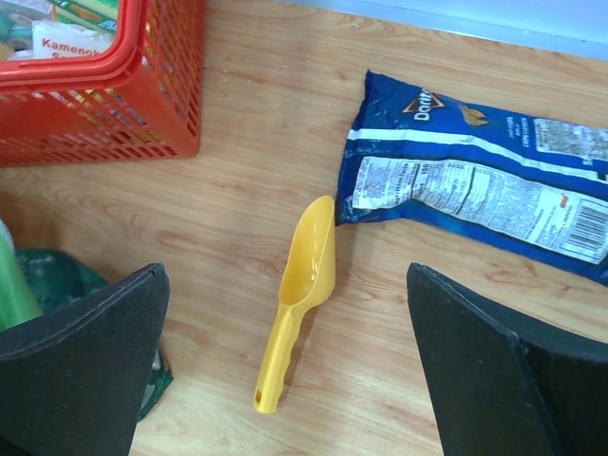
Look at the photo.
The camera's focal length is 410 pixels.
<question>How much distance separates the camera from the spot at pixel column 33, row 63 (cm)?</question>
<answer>Maybe 25.8 centimeters.</answer>
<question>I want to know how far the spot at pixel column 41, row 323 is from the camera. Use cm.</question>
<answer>The camera is 8.9 centimeters from the spot at pixel column 41, row 323.</answer>
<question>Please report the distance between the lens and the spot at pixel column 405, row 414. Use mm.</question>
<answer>Somewhere near 423 millimeters.</answer>
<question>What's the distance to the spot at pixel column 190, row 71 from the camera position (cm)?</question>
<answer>Close to 44.1 centimeters.</answer>
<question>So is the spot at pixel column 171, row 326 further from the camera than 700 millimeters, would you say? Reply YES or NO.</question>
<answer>NO</answer>
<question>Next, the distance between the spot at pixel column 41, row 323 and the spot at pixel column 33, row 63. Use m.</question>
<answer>~0.244 meters</answer>
